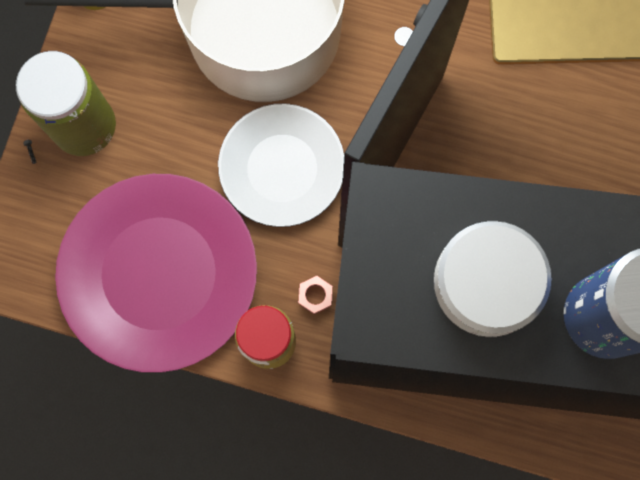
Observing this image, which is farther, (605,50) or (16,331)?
(16,331)

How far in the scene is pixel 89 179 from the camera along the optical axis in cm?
118.9

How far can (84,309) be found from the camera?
1144 mm

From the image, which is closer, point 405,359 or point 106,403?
point 405,359

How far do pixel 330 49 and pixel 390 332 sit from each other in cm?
51.3

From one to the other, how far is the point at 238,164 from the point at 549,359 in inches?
21.81

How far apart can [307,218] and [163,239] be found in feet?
0.585

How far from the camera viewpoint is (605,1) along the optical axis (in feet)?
3.992

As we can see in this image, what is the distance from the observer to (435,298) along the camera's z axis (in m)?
0.748

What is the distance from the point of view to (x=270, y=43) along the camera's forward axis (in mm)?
1217

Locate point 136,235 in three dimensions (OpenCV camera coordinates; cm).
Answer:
(-22.4, -0.5, 117.1)

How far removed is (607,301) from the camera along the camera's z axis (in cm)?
62.8

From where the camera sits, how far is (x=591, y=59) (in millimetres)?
1204

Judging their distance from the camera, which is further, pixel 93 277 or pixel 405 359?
pixel 93 277

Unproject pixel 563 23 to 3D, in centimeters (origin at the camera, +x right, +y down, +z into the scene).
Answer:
(30.8, -27.4, 121.2)

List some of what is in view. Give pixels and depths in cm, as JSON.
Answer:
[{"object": "plate", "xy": [281, 165], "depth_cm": 118.6}]

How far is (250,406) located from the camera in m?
1.857

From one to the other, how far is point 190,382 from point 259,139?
806 mm
